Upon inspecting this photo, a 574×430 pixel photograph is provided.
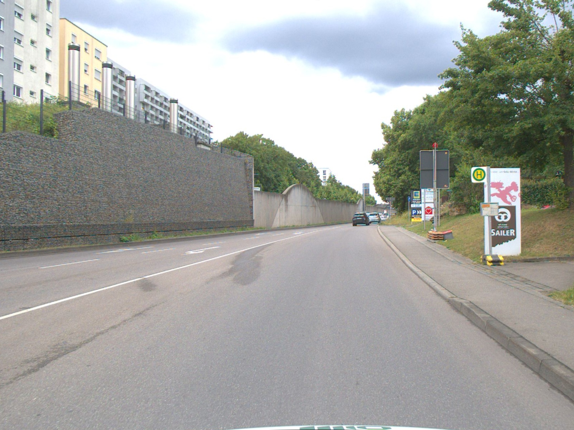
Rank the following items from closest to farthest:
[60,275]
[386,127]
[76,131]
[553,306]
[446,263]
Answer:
[553,306] → [60,275] → [446,263] → [76,131] → [386,127]

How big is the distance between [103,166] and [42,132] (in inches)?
125

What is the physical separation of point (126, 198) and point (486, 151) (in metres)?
18.3

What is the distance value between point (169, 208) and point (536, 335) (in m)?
30.0

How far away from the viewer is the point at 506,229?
16207mm

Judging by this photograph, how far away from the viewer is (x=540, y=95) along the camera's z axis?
17.2 meters

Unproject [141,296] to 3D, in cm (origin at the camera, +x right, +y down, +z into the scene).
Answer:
(-255, 137, 1029)

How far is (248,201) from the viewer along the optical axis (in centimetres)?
4939

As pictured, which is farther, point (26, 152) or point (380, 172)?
point (380, 172)

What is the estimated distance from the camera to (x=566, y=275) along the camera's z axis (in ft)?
37.5

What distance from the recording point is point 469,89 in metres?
18.7

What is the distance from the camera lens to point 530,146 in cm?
1876

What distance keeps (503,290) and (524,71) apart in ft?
32.2

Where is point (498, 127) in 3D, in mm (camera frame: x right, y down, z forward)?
(6561, -2605, 17644)

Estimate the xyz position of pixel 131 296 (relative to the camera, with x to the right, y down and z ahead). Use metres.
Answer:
(-2.72, 1.37, 10.28)

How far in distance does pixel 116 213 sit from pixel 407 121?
5018 centimetres

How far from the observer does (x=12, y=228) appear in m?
21.0

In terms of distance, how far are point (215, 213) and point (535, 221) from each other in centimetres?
2701

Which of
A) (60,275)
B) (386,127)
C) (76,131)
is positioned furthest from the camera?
(386,127)

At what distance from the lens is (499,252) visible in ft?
53.2

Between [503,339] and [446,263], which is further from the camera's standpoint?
[446,263]

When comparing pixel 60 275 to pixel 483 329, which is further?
pixel 60 275

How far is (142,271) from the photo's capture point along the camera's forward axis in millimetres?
14713
